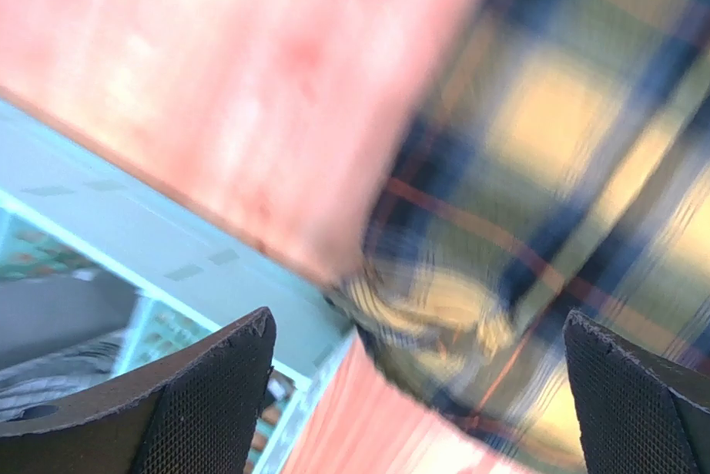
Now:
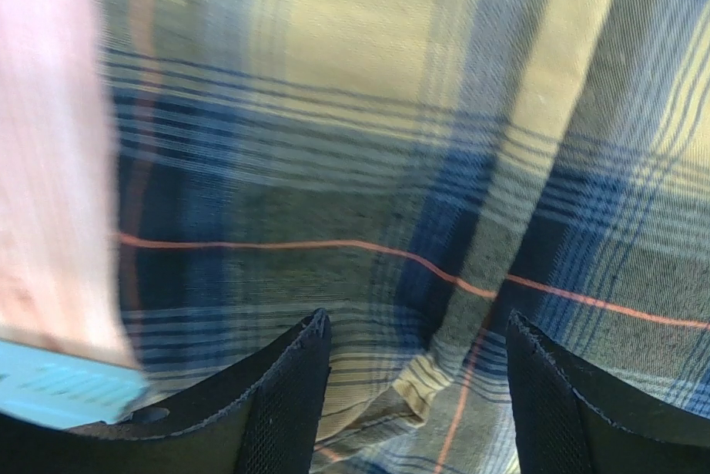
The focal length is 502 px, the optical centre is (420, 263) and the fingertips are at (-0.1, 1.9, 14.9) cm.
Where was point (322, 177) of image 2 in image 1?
[502, 195]
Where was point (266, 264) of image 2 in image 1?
[451, 226]
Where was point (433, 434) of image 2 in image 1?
[488, 374]
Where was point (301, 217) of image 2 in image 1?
[482, 209]
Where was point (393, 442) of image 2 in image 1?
[466, 370]
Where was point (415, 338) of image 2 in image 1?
[505, 302]
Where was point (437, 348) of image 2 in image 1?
[516, 310]
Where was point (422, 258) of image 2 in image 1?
[531, 251]
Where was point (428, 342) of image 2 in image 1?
[512, 305]
